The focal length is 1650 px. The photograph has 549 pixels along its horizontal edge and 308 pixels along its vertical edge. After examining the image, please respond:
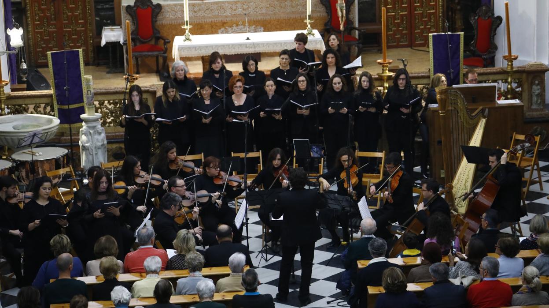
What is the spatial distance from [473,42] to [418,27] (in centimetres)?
539

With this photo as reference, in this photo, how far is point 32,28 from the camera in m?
33.2

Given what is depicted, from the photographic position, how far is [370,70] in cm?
2948

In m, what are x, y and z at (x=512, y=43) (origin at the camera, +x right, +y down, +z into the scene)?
(4.07, -1.90, 28.19)

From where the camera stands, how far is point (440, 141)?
2186 centimetres

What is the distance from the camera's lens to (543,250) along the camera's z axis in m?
13.9

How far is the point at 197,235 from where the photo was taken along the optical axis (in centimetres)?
1653

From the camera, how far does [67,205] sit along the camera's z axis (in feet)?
60.1

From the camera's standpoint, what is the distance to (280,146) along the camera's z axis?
2209cm

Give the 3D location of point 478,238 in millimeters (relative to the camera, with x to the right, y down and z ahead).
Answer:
(1933, 794, 15575)

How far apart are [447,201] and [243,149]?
393 cm

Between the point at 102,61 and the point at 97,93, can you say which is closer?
the point at 97,93

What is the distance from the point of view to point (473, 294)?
12.6m

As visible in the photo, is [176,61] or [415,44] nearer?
[176,61]

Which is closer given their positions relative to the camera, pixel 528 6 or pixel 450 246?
pixel 450 246

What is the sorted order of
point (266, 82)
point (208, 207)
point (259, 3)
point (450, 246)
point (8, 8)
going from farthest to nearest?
1. point (259, 3)
2. point (8, 8)
3. point (266, 82)
4. point (208, 207)
5. point (450, 246)

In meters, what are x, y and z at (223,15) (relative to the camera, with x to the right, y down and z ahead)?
(-0.94, -2.57, 30.71)

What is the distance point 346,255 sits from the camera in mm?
15165

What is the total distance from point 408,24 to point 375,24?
761 mm

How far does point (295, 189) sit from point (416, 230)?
1.66 m

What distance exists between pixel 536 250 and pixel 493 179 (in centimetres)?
277

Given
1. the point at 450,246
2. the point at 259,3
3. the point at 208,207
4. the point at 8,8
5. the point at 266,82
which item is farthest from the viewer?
the point at 259,3

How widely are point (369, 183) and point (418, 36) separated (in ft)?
49.4
